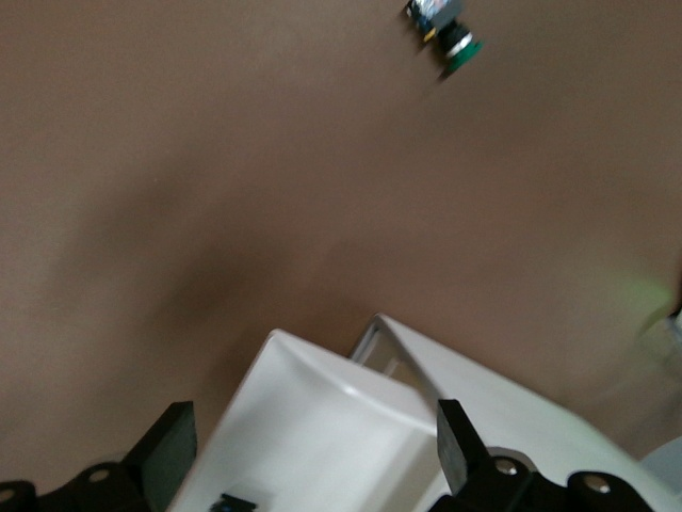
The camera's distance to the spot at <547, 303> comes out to 53 centimeters.
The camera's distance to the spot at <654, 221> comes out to 53 centimeters.
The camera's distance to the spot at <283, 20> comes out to 38 centimeters.
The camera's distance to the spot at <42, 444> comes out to 44 centimeters.
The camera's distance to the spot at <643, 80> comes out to 47 centimeters.
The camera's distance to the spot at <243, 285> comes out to 44 centimeters.
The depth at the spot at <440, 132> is 44 centimeters.
